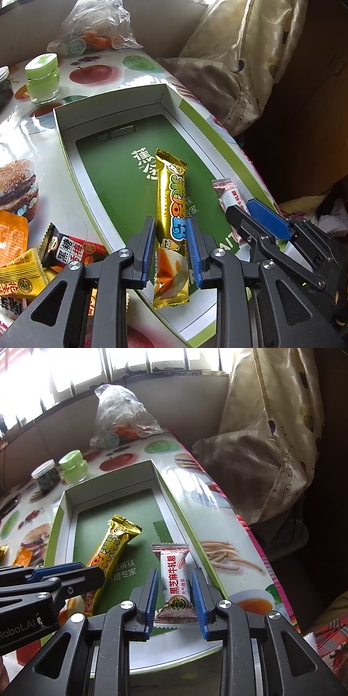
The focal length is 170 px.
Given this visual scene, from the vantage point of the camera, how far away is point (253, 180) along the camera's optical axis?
0.519 ft

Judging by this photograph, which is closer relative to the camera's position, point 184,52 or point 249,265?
point 249,265

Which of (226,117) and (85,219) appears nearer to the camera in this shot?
(85,219)

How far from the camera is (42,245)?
85 millimetres

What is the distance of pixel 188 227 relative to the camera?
4.20 inches

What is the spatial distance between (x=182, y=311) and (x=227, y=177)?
0.149m

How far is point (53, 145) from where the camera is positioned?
0.146m

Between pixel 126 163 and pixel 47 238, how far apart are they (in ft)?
0.339

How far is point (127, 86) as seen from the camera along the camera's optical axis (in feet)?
0.766

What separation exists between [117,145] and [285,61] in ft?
1.959

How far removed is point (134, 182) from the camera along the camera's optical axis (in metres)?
0.153

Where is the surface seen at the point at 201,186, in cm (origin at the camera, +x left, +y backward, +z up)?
(-2.9, -17.3, -1.3)

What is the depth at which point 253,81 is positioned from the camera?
1.419ft

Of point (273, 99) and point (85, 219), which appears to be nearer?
point (85, 219)

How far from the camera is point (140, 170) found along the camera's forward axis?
162mm

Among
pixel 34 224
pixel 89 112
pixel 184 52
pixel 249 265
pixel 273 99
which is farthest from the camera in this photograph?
pixel 273 99

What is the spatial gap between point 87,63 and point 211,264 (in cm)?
38.5

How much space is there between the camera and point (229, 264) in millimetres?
68

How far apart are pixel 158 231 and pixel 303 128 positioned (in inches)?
32.63

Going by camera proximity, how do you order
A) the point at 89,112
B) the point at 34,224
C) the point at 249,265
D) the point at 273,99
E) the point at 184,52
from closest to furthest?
1. the point at 249,265
2. the point at 34,224
3. the point at 89,112
4. the point at 184,52
5. the point at 273,99

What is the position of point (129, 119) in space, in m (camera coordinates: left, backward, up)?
(0.055, -0.192, 0.068)

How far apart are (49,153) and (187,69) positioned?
49.6 centimetres

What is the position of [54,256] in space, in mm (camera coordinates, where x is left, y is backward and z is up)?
(85, -83, -58)
